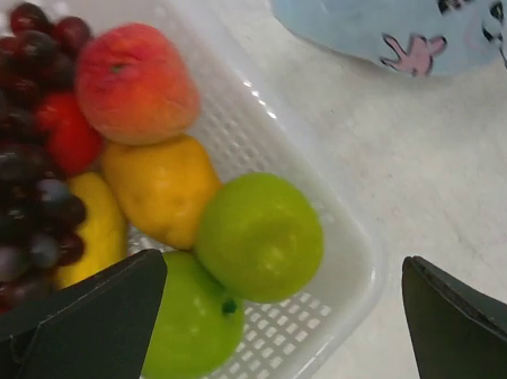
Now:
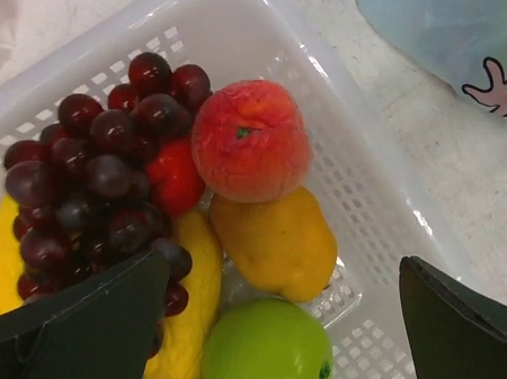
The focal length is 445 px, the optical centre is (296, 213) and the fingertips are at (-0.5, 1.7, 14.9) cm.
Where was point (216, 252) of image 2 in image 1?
[115, 209]
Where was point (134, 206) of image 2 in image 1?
[16, 140]
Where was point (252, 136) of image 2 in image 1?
[124, 70]
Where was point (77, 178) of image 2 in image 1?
out of view
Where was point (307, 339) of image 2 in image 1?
[205, 278]
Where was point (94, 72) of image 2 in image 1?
out of view
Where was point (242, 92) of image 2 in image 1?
[114, 32]
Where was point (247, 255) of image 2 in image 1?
[132, 196]
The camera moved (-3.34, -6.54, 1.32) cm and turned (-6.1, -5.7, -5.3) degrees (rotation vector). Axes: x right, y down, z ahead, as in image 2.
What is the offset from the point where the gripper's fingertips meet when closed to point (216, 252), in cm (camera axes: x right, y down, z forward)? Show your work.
In image 1: (115, 209)
Lens distortion: small
With the camera's turn undone = (115, 209) rotated by (6.1, 5.7, 5.3) degrees = (167, 148)
Parallax in y = 148 − 252 = -104 px
Pixels from centre = 148 − 213 = -65 px
Depth = (focal length × move down − pixels from centre × move ahead) / parallax = (445 × (-6.54) − (-65) × 1.32) / (-104) = (-2910.3 − (-85.8)) / (-104) = -2824.5 / (-104) = 27.2 cm
Right of the camera = (x − centre x) × depth / focal length = (216 − 296) × 27.2 / 445 = -4.9 cm
Down from the camera = (y − centre y) × depth / focal length = (252 − 213) × 27.2 / 445 = 2.4 cm
Offset = (right, down, depth) − fingertips = (-4.9, 2.4, 27.2) − (-0.5, 1.7, 14.9) = (-4.4, 0.7, 12.3) cm
Between the fingers? no
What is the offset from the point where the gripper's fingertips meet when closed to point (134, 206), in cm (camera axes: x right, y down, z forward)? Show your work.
In image 1: (16, 140)
Lens distortion: small
With the camera's turn undone = (16, 140) rotated by (6.1, 5.7, 5.3) degrees = (78, 73)
Parallax in y = 73 − 206 = -133 px
Pixels from centre = 73 − 213 = -140 px
Depth = (focal length × move down − pixels from centre × move ahead) / parallax = (445 × (-6.54) − (-140) × 1.32) / (-133) = (-2910.3 − (-184.8)) / (-133) = -2725.5 / (-133) = 20.5 cm
Right of the camera = (x − centre x) × depth / focal length = (134 − 296) × 20.5 / 445 = -7.5 cm
Down from the camera = (y − centre y) × depth / focal length = (206 − 213) × 20.5 / 445 = -0.3 cm
Offset = (right, down, depth) − fingertips = (-7.5, -0.3, 20.5) − (-0.5, 1.7, 14.9) = (-7.0, -2.0, 5.6) cm
Between the fingers? no
